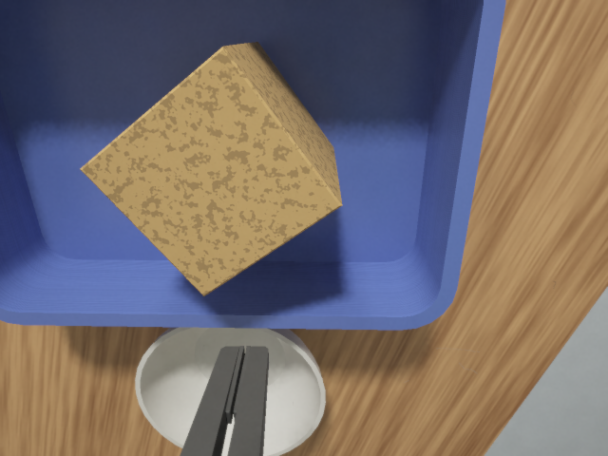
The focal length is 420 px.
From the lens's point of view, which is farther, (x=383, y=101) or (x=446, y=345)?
(x=446, y=345)

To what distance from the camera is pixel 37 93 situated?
0.226 m

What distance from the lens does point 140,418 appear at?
1.078ft

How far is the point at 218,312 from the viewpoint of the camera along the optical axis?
21.6 cm

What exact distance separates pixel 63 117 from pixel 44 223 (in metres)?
0.069

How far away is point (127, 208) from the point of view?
15.6cm

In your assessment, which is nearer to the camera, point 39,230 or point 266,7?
point 266,7

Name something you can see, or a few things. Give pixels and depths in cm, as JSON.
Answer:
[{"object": "box", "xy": [221, 168], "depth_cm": 14.8}, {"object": "bin", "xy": [352, 84], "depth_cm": 21.9}, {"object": "bowl", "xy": [191, 366], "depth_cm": 29.7}]

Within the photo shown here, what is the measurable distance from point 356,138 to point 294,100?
4.5 centimetres

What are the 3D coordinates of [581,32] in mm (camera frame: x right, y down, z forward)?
(137, -96, 209)

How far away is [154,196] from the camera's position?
0.503 ft

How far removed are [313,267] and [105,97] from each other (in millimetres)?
148

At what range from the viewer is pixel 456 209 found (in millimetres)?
187

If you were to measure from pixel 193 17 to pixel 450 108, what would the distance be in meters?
0.131

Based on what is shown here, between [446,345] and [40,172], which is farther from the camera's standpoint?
[446,345]

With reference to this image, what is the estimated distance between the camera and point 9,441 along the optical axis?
0.344 meters

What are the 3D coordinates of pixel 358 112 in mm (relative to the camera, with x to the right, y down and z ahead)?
(29, -61, 225)

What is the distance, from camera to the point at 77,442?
342 mm
